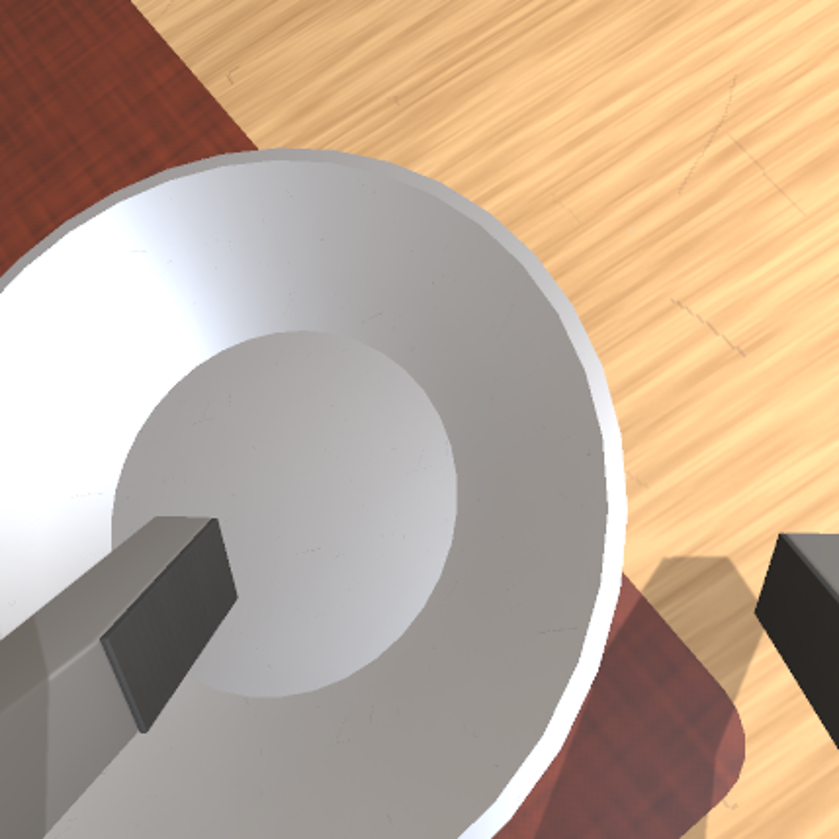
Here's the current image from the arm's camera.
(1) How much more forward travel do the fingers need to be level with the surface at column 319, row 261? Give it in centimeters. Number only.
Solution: 4.6
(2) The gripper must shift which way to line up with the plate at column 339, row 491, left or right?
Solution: left
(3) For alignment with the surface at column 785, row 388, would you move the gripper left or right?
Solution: right
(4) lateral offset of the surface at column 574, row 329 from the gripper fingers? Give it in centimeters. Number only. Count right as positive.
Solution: 1.3
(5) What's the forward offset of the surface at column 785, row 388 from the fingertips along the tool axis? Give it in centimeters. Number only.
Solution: 3.2
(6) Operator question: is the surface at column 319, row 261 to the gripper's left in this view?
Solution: Yes.
